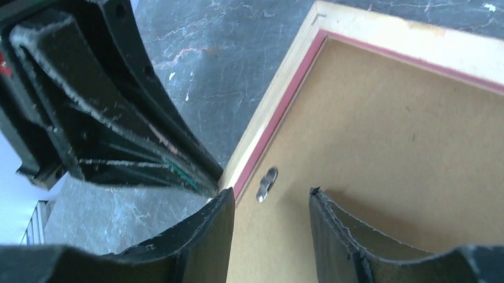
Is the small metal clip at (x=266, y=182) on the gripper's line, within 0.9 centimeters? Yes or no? No.
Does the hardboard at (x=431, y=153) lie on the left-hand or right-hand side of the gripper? right
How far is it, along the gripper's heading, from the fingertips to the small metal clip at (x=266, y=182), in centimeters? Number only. 2
